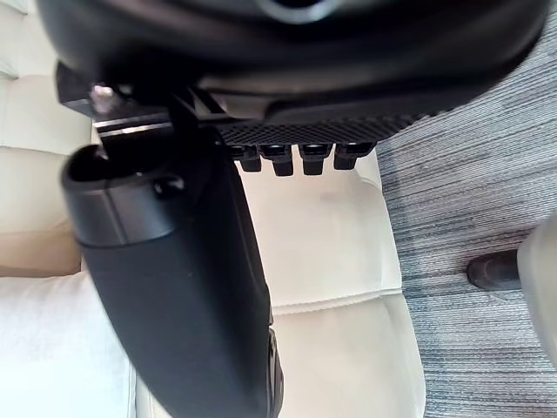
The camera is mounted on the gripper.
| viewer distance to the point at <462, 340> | 56 cm |
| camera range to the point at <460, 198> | 58 cm |
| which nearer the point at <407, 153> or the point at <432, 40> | the point at <432, 40> |
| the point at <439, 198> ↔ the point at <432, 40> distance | 65 cm |
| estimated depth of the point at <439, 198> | 60 cm |
